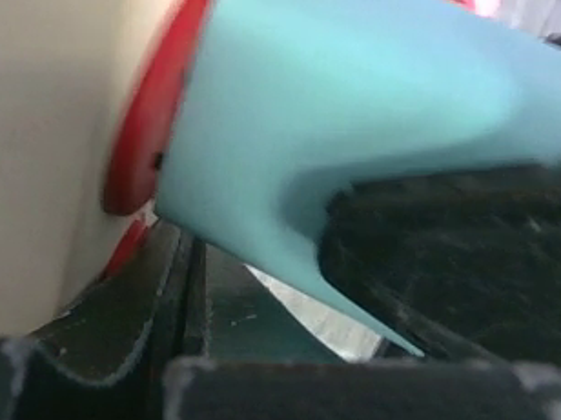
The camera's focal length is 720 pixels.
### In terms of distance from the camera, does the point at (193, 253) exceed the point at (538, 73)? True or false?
true

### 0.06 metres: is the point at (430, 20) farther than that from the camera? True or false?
true

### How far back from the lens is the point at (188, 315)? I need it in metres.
~0.091 metres

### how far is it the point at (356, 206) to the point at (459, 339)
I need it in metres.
~0.017 metres

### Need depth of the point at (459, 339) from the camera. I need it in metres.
~0.075 metres

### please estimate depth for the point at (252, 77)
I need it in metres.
~0.084 metres

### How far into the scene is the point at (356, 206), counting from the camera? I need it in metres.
~0.075 metres

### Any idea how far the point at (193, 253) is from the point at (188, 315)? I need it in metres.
~0.025 metres

